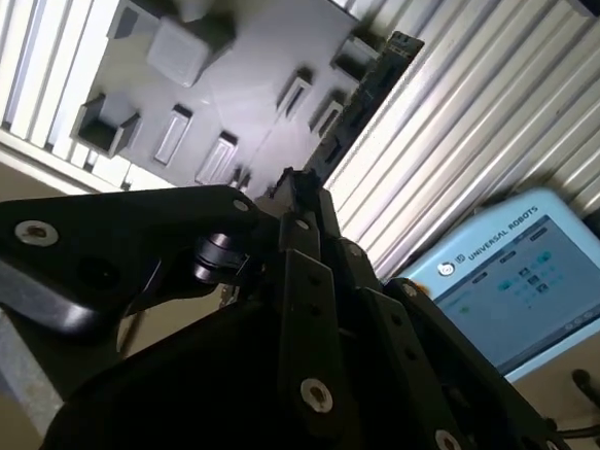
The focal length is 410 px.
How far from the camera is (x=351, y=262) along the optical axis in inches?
4.57

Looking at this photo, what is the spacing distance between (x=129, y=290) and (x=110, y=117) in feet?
1.143

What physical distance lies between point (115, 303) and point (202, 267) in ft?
0.125

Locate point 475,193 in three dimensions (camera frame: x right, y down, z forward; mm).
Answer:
(180, -33, 417)

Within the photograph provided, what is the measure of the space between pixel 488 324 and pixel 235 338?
463 millimetres

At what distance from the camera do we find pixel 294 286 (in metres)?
0.085

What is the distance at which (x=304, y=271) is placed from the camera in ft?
0.302

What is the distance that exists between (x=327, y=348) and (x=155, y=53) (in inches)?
7.85

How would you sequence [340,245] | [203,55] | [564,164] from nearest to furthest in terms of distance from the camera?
[340,245] → [203,55] → [564,164]

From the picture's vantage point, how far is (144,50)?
33.9cm

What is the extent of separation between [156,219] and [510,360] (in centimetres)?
52.5

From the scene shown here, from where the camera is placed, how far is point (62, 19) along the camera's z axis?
1.090 feet

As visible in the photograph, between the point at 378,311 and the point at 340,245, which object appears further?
the point at 340,245

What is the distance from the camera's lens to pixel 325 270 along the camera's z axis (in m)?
0.098

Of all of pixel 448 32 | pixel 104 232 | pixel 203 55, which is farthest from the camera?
pixel 448 32

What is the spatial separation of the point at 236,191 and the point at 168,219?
0.028 meters

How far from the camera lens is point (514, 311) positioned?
1.507 ft

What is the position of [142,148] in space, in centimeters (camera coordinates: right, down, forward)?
(-15.0, -7.2, 38.2)

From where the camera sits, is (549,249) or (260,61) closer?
(260,61)

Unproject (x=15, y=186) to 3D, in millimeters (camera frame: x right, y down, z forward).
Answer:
(-294, -39, 411)

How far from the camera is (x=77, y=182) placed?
16.24 inches

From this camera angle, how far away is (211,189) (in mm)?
109

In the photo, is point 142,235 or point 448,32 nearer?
point 142,235
